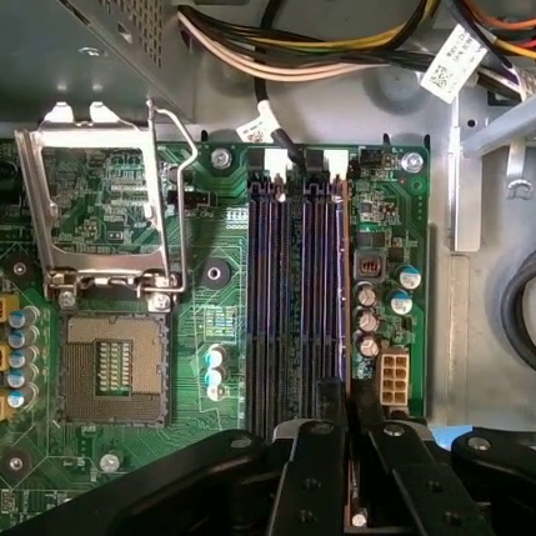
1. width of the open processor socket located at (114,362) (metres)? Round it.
0.04 metres
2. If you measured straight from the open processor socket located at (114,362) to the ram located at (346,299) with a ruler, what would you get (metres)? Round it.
0.09 metres
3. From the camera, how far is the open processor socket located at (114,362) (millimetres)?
187 millimetres
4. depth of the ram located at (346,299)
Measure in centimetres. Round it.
18 centimetres
